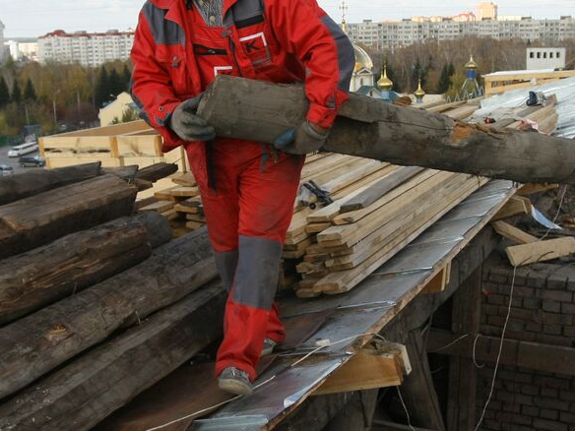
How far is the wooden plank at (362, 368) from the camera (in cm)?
286.1
